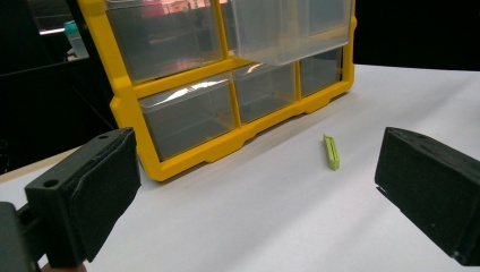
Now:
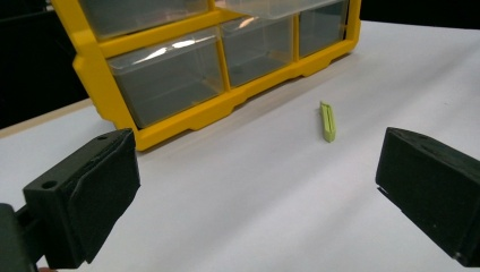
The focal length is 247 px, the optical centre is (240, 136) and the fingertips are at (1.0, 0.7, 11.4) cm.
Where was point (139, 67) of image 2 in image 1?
[164, 106]
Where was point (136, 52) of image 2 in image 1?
[162, 94]
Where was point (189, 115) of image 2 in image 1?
[204, 148]
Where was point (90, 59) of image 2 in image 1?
[125, 99]
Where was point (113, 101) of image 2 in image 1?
[141, 135]
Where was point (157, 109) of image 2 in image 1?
[177, 143]
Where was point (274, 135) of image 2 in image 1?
[283, 165]
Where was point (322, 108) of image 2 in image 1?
[325, 140]
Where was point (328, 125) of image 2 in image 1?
[332, 155]
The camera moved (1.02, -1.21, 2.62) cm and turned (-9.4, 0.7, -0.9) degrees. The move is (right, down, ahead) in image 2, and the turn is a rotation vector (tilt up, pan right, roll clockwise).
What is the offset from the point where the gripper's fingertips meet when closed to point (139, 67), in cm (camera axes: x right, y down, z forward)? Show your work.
In image 1: (164, 106)
Lens distortion: small
Corrected for the turn = (164, 106) rotated by (9.4, -0.7, 0.9) degrees = (159, 62)
Parallax in x = 159 - 139 = 20 px
Pixels from centre = 159 - 240 = -81 px
Depth = (focal length * move right - pixels from centre * move ahead) / parallax = (247 * 1.02 - (-81) * 2.62) / 20 = (251.94 - (-212.22)) / 20 = 464.16 / 20 = 23.2 cm
Right of the camera = (x - centre x) * depth / focal length = (139 - 240) * 23.2 / 247 = -9.5 cm
Down from the camera = (y - centre y) * depth / focal length = (67 - 136) * 23.2 / 247 = -6.5 cm
From the fingertips = (right, down, depth) - fingertips = (-9.5, -6.5, 23.2) - (1.0, 0.7, 11.4) = (-10.5, -7.2, 11.8) cm
Between the fingers? no
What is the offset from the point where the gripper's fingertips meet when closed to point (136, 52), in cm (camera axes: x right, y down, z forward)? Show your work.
In image 1: (162, 94)
Lens distortion: small
Corrected for the turn = (162, 94) rotated by (9.4, -0.7, 0.9) degrees = (156, 49)
Parallax in x = 156 - 136 = 20 px
Pixels from centre = 156 - 240 = -84 px
Depth = (focal length * move right - pixels from centre * move ahead) / parallax = (247 * 1.02 - (-84) * 2.62) / 20 = (251.94 - (-220.08)) / 20 = 472.02 / 20 = 23.6 cm
Right of the camera = (x - centre x) * depth / focal length = (136 - 240) * 23.6 / 247 = -9.9 cm
Down from the camera = (y - centre y) * depth / focal length = (52 - 136) * 23.6 / 247 = -8.0 cm
From the fingertips = (right, down, depth) - fingertips = (-9.9, -8.0, 23.6) - (1.0, 0.7, 11.4) = (-10.9, -8.7, 12.2) cm
Between the fingers? no
